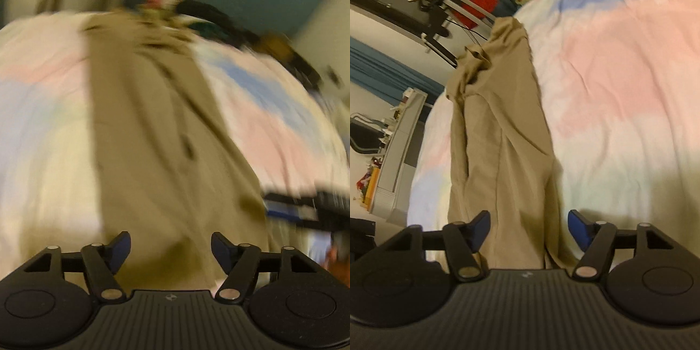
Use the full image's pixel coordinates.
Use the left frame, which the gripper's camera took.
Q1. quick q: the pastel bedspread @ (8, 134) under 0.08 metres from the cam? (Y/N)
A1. N

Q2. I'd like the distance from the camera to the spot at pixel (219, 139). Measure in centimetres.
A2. 32.9 centimetres

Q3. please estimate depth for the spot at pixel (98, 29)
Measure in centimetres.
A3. 35.6 centimetres

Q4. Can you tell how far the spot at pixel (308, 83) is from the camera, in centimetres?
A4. 132.8 centimetres

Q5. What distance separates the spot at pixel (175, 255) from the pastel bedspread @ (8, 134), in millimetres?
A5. 268 millimetres

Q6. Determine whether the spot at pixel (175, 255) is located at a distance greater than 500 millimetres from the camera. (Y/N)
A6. N

